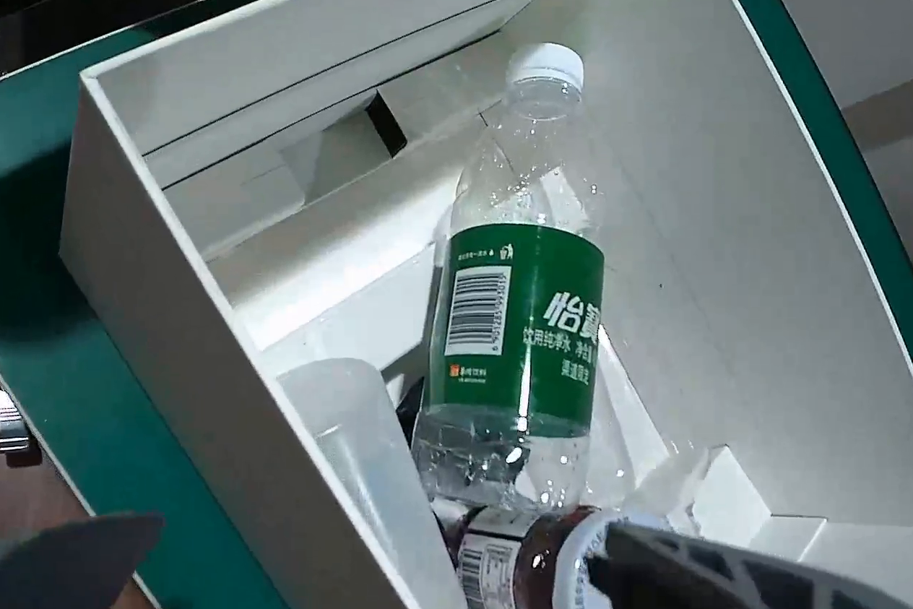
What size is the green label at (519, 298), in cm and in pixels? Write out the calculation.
True span ≈ 6.4 cm
Endpoints: (506, 409), (529, 225)
Apparent span = sqrt((529 - 506)^2 + (409 - 225)^2) = 185 px
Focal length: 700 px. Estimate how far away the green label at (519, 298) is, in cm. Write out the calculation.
Depth = focal length * true span / apparent span = 700 * 6.4 / 185 = 24.2 cm
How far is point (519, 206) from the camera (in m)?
0.312
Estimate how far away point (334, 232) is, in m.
0.305
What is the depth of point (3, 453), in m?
0.869
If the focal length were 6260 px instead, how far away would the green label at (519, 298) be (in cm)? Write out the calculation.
Depth = focal length * true span / apparent span = 6260 * 6.4 / 185 = 216.6 cm
